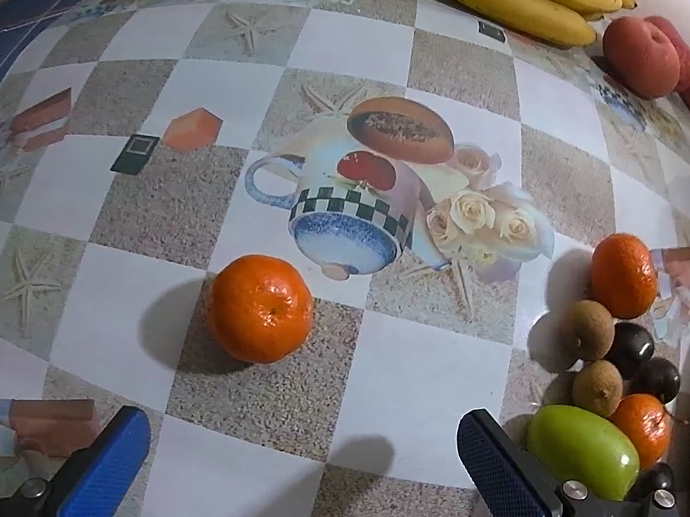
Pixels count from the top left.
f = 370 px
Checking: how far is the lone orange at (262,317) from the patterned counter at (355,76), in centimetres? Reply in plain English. The distance of the lone orange at (262,317) from the patterned counter at (355,76) is about 14.5 cm.
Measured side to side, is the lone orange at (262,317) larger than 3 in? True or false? False
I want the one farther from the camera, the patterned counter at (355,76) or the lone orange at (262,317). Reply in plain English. Seen from the camera, of the patterned counter at (355,76) and the lone orange at (262,317) the further one is the patterned counter.
